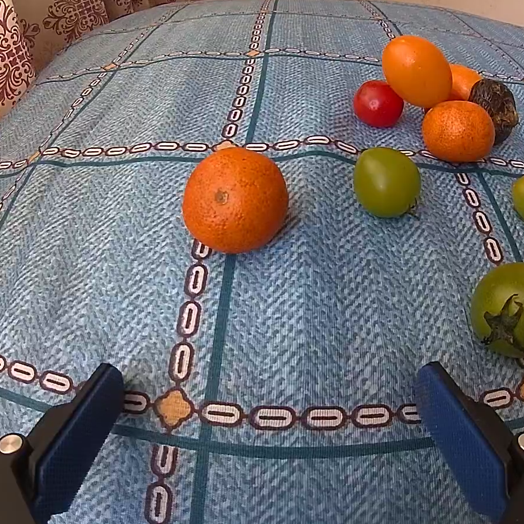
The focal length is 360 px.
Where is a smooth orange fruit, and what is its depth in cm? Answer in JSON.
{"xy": [235, 201], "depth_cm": 12.0}
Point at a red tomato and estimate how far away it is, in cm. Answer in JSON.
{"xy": [378, 106], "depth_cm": 18.1}
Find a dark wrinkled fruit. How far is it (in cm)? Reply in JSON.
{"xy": [489, 92], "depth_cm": 16.1}
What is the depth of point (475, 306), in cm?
11.0
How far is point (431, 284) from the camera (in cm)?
13.2
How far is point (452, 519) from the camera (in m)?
0.080
